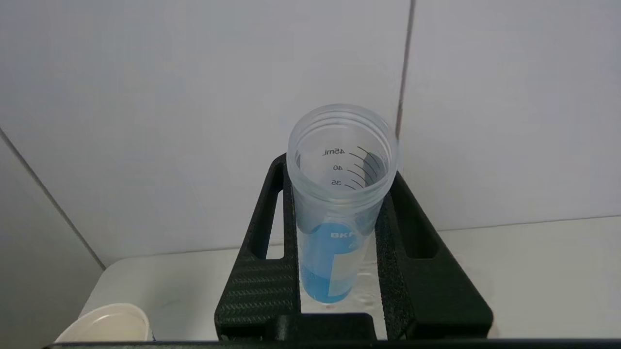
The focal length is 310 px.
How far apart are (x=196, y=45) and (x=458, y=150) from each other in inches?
11.72

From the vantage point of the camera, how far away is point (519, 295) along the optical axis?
375 mm

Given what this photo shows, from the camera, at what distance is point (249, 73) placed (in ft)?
0.953

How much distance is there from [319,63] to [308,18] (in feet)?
0.131

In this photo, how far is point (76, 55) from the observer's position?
0.276 m

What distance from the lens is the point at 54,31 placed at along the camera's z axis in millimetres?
264

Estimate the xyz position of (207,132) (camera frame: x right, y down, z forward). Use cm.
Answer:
(-10.4, -4.2, 32.8)

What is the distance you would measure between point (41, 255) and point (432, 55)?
0.580 metres

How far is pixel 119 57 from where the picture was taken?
278 millimetres

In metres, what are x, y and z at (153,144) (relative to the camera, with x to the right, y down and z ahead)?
(-0.166, -0.030, 0.335)

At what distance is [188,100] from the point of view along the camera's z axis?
0.305 m

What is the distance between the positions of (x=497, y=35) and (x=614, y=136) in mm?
216

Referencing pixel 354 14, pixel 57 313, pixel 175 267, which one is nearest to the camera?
pixel 354 14

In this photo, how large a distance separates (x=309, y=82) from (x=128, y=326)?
0.284 metres

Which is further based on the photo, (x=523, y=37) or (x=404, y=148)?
(x=404, y=148)

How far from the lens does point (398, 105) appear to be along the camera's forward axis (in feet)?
1.049

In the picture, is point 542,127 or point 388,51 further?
point 542,127

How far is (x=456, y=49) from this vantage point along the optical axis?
0.290 metres

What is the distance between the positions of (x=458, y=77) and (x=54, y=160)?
44.1 centimetres

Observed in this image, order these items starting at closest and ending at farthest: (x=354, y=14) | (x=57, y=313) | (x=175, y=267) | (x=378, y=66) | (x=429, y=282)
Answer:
(x=429, y=282) → (x=354, y=14) → (x=378, y=66) → (x=175, y=267) → (x=57, y=313)

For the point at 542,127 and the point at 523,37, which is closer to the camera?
the point at 523,37

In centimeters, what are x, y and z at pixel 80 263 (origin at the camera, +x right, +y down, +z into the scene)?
(-34.0, 13.7, 46.5)

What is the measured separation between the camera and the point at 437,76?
0.999ft
